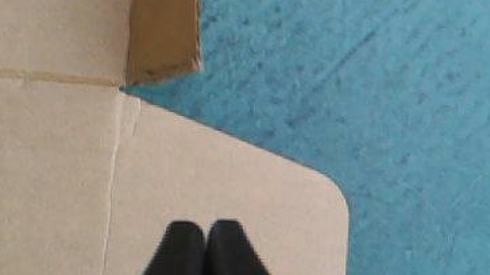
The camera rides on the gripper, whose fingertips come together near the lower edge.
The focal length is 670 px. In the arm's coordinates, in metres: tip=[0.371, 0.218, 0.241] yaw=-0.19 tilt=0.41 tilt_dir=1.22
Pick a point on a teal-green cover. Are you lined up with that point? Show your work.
Teal-green cover: pixel (412, 72)
Going straight down, the gripper lands at: (170, 187)
Offset right in the image: about 0.099 m
Offset up in the image: about 0.050 m
Image right, in the arm's axes = (cos(yaw), sin(yaw)) = (cos(-0.19), sin(-0.19)) = (0.982, -0.189)
Image up, in the arm's axes = (-sin(yaw), cos(yaw)) = (0.189, 0.982)
Move = offset right * image right + offset up * image up = 0.099 * (0.982, -0.189) + 0.050 * (0.189, 0.982) = (0.107, 0.030) m
New position = tip + move = (0.371, 0.218) + (0.107, 0.030) = (0.478, 0.248) m
Distance to move = sqrt(0.107^2 + 0.030^2) = 0.111 m
Lined up (within 0.02 m)? 0.111 >= 0.02, so no
